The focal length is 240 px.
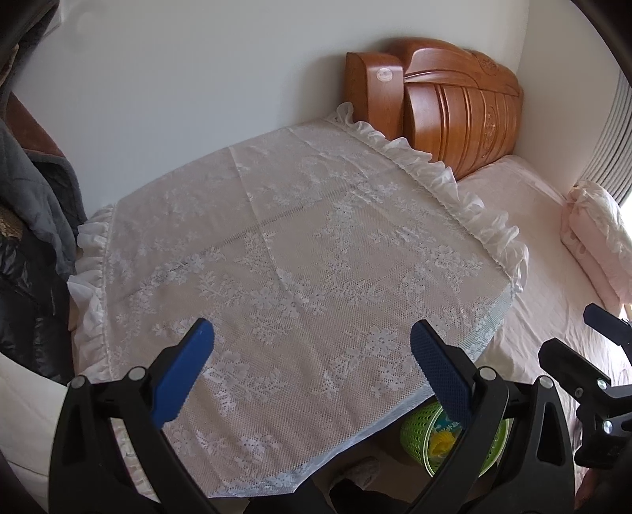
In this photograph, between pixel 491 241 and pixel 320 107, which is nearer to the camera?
pixel 491 241

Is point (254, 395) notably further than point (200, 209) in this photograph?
No

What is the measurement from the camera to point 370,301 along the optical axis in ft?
0.927

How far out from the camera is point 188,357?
83 mm

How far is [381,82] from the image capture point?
1.512ft

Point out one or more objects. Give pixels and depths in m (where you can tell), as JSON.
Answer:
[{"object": "basket", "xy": [417, 435], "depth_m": 0.444}, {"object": "pink pillow", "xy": [597, 241]}, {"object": "lace-covered table", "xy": [284, 245]}]

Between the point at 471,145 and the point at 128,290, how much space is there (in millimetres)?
1151

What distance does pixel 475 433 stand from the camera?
4.0 cm

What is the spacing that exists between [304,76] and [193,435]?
70.0cm

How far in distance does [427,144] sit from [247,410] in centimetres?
77.2

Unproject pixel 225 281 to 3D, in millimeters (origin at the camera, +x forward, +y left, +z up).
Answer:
(302, 112, -31)

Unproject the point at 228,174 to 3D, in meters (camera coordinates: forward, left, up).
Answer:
(0.438, 0.163, 0.161)

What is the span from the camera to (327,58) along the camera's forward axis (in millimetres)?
454

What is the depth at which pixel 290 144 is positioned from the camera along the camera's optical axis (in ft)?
1.620

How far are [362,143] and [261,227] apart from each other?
307mm

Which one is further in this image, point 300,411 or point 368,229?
point 368,229

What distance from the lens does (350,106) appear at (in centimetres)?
53.2

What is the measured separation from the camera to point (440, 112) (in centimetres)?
58.1
